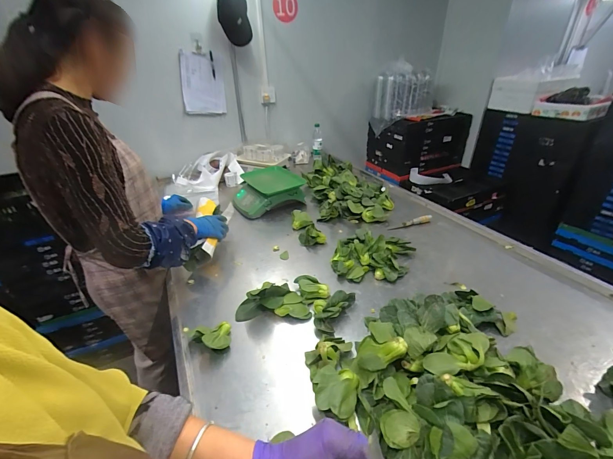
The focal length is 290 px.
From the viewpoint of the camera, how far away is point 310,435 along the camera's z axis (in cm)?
33.0

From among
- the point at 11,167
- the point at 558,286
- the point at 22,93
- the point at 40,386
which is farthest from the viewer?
the point at 11,167

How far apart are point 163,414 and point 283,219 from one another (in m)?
0.929

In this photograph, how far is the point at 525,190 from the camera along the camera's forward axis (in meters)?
1.839

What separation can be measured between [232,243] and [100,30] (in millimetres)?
715

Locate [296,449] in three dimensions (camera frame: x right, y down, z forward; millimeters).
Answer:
(-11, 242, 321)

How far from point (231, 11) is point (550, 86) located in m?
1.815

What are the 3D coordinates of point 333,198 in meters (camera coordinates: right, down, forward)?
(0.119, -0.138, 1.280)

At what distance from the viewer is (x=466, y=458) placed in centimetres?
44.2

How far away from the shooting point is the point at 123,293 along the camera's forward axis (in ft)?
2.680

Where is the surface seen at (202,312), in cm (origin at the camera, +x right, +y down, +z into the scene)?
(-27.6, 22.1, 77.9)

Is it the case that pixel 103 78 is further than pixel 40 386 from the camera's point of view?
Yes

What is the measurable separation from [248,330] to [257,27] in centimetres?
110.1

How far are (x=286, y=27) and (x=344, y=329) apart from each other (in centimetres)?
108.6

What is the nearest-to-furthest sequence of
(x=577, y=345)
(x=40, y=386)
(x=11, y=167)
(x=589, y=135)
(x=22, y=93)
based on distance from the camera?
(x=40, y=386) → (x=22, y=93) → (x=577, y=345) → (x=11, y=167) → (x=589, y=135)

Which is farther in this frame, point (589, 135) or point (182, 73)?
point (589, 135)

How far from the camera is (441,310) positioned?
0.602m

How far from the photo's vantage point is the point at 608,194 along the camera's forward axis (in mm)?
1531

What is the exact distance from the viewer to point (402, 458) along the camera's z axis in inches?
18.01

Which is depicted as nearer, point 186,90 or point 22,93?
point 22,93

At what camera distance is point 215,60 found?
1.337 m

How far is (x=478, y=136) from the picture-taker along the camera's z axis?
2.073 metres

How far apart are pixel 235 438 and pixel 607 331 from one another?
0.865m
